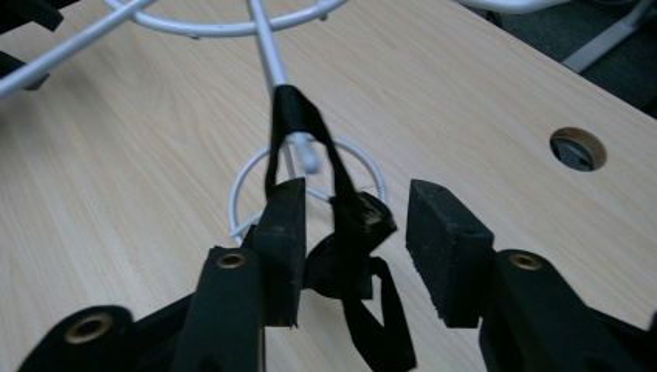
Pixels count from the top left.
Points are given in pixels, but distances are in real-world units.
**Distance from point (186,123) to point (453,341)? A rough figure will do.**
31 cm

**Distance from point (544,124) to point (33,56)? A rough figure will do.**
57 cm

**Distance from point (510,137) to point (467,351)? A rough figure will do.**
20 cm

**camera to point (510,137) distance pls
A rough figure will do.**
32 cm

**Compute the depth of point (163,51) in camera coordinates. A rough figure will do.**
40 cm

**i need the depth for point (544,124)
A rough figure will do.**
33 cm

